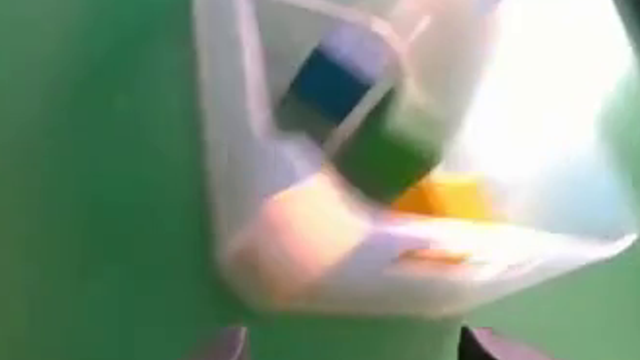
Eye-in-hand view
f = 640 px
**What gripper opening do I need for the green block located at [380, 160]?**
Roughly 4.4 centimeters

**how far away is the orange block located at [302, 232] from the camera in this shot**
Roughly 19.7 centimeters

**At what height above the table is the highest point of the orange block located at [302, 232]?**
Roughly 7.9 centimeters

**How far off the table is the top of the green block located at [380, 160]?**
Roughly 3.6 centimeters

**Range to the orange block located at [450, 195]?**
Roughly 25.8 centimeters

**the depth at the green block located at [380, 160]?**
Roughly 27.0 centimeters

